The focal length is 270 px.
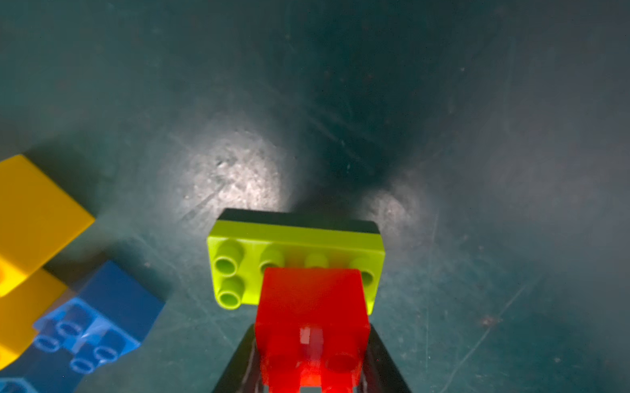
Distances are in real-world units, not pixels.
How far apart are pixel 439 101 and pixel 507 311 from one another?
3.85 inches

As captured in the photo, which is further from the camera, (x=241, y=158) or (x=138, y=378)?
(x=138, y=378)

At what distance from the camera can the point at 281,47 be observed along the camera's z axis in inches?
3.02

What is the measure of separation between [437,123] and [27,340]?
17.0cm

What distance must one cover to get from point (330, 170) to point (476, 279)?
0.078 meters

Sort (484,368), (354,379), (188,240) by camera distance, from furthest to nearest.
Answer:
(484,368), (188,240), (354,379)

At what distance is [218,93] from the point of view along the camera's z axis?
3.26 inches

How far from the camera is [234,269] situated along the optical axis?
0.090m

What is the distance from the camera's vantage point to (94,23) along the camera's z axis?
0.241ft

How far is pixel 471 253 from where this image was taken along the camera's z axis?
0.111 meters

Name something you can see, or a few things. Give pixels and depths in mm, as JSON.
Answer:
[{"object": "lime long brick", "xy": [242, 250], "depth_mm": 89}, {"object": "red lego brick", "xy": [311, 313], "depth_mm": 71}]

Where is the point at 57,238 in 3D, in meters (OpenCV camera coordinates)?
(-0.090, 0.014, 0.090)

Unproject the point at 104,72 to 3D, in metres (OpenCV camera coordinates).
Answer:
(-0.066, -0.036, 0.080)

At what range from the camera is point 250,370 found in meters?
0.063

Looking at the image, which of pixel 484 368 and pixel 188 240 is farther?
pixel 484 368

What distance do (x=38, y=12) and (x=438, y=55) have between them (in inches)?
4.55

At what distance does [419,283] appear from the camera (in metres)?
0.120

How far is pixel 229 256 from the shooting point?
0.087 m
